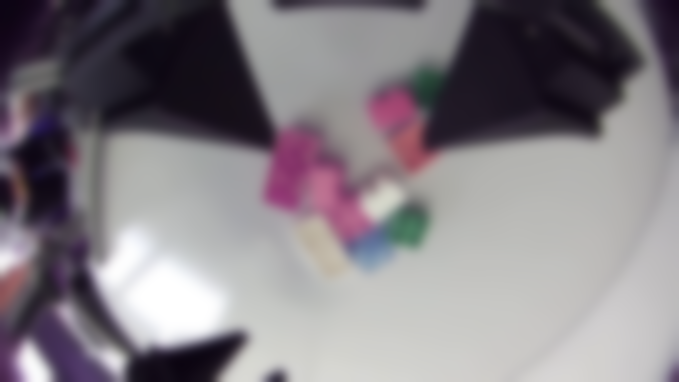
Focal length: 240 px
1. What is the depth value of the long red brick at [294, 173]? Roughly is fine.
~19 cm
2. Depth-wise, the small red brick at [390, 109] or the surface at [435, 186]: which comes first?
The small red brick at [390, 109]
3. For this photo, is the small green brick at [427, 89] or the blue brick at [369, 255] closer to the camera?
The small green brick
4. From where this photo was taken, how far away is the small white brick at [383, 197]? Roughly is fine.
~18 cm
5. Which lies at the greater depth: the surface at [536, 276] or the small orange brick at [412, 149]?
The surface at [536, 276]
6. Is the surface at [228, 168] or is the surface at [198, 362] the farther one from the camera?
The surface at [228, 168]
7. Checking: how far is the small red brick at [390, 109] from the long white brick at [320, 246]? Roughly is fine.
~13 cm
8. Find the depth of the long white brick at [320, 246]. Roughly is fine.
~21 cm
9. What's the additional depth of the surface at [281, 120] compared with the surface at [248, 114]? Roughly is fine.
~11 cm
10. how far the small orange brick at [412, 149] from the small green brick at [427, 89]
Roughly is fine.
~5 cm
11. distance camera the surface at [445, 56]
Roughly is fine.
~16 cm
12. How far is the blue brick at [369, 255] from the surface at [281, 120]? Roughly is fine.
~14 cm
